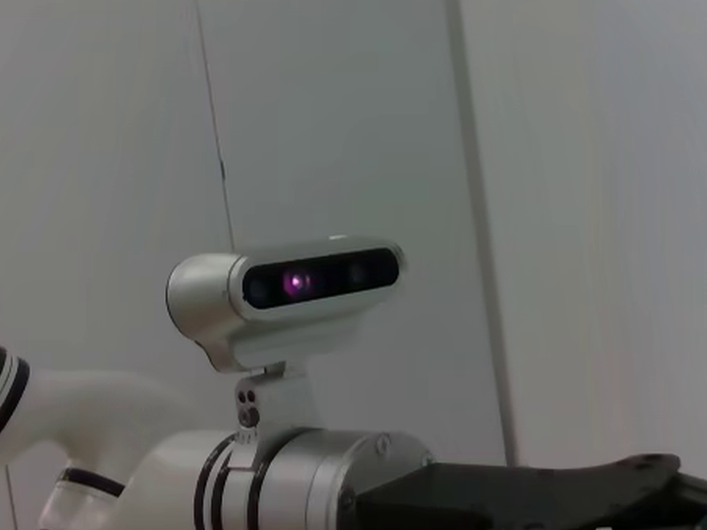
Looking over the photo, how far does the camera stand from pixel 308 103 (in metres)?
1.326

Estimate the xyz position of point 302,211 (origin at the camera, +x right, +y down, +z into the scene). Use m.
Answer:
(-0.072, -0.075, 1.334)

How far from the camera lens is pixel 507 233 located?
127.3 cm

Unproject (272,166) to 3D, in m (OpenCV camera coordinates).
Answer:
(-0.113, -0.139, 1.328)

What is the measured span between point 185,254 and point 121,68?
0.270 metres

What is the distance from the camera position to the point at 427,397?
1363 millimetres

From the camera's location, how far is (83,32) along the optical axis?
1.300 m

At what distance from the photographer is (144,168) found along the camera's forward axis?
4.321 feet

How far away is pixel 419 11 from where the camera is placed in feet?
4.350

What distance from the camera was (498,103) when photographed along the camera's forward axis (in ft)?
4.018

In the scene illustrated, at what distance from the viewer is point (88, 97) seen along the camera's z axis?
4.286 ft

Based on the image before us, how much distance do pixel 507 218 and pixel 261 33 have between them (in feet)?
1.402

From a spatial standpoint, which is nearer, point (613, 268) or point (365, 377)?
point (613, 268)

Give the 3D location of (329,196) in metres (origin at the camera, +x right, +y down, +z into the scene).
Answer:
(-0.034, -0.098, 1.336)

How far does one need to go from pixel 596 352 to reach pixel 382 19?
1.879 feet

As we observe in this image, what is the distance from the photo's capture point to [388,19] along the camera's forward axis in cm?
132.4

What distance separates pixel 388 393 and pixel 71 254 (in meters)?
0.481

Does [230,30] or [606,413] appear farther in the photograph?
[230,30]

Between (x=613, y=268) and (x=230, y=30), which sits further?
(x=230, y=30)

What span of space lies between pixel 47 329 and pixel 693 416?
864 millimetres

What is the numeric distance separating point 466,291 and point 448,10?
15.82 inches
